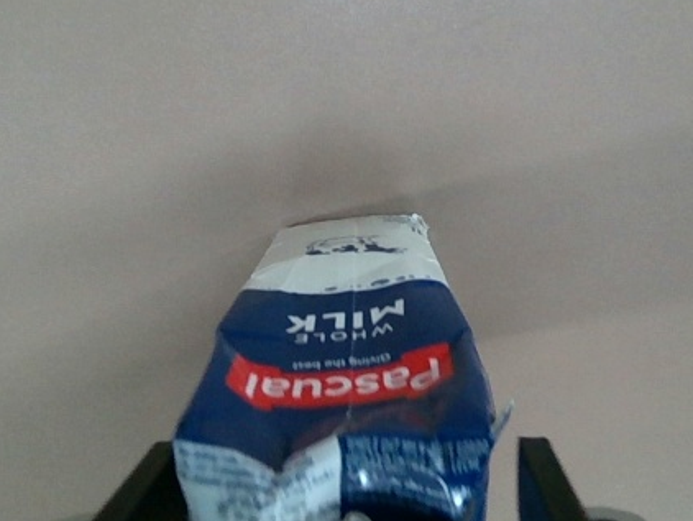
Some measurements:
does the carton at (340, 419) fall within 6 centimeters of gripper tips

yes

